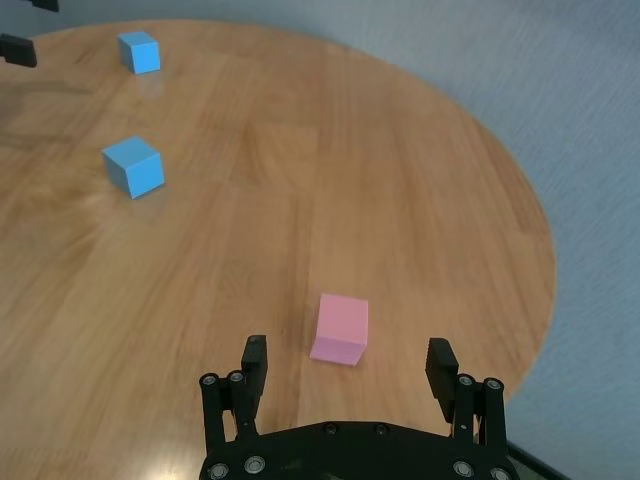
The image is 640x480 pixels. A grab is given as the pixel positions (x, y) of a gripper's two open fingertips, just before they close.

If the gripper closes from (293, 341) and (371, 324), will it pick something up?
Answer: Yes

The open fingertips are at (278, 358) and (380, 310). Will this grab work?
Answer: Yes

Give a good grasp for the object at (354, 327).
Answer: [[294, 328], [375, 343]]

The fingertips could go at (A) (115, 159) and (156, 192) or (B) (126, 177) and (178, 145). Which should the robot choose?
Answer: A

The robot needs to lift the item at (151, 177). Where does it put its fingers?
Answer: [[89, 197], [158, 147]]

